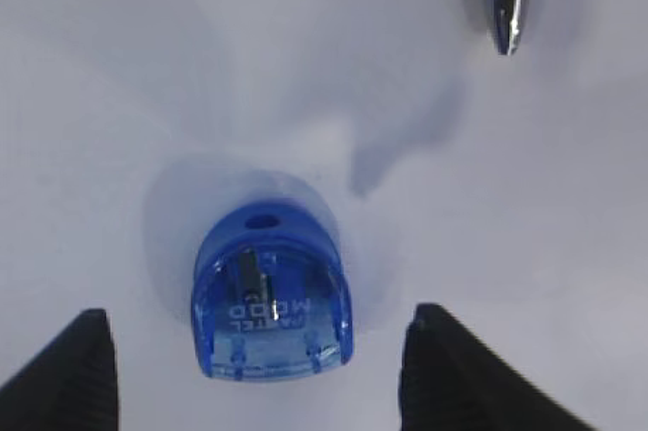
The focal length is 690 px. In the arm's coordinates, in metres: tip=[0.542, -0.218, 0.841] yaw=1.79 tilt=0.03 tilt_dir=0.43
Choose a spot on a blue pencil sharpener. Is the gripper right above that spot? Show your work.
Blue pencil sharpener: at (269, 291)
Where the gripper would land: (252, 238)
Offset right in the picture ≈ 0.003 m
Offset up in the picture ≈ -0.012 m
Picture right, in the arm's axes = (cos(yaw), sin(yaw)) = (cos(1.79), sin(1.79)) = (-0.217, 0.976)
Picture up, in the arm's axes = (-sin(yaw), cos(yaw)) = (-0.976, -0.217)
Move = offset right · picture right + offset up · picture up = 0.003 · (-0.217, 0.976) + (-0.012) · (-0.976, -0.217) = (0.011, 0.006) m
Goal = tip + move = (0.542, -0.218) + (0.011, 0.006) = (0.553, -0.212) m
Length of the move = √(0.011² + 0.006²) = 0.013 m
Lined up (within 0.02 m)? 0.013 < 0.02, so yes
